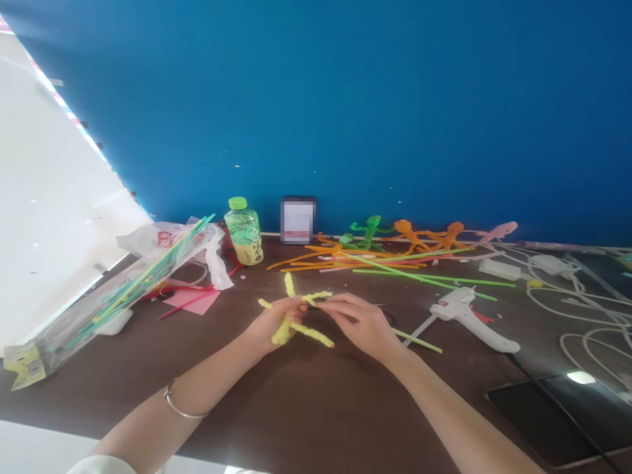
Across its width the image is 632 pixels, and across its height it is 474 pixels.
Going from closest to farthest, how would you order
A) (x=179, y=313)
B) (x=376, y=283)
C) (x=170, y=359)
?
1. (x=170, y=359)
2. (x=179, y=313)
3. (x=376, y=283)

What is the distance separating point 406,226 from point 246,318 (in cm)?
42.7

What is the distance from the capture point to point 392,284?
0.464 metres

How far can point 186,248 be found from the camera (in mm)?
384

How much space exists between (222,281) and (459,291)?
438 mm

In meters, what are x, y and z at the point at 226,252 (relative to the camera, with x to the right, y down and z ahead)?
(-0.218, 0.049, 0.478)

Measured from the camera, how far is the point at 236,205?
336 millimetres

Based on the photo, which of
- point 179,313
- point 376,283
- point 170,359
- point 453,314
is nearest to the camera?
point 170,359

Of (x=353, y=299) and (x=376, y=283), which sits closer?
(x=353, y=299)

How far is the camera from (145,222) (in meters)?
0.479

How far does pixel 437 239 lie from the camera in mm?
566

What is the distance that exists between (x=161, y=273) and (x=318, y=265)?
322 mm

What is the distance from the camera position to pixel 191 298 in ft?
1.211

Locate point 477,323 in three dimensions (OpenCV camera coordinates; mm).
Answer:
(246, 182, 392)

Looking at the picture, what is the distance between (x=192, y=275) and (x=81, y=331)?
0.210 meters

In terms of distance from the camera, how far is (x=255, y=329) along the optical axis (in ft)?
0.964

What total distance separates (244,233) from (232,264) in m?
0.141

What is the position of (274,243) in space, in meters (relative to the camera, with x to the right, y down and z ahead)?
(-0.110, 0.023, 0.539)

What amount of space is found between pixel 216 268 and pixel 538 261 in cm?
68.7

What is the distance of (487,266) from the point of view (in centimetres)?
51.9

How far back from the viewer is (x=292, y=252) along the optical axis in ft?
1.706

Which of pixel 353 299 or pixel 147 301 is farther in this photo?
pixel 147 301
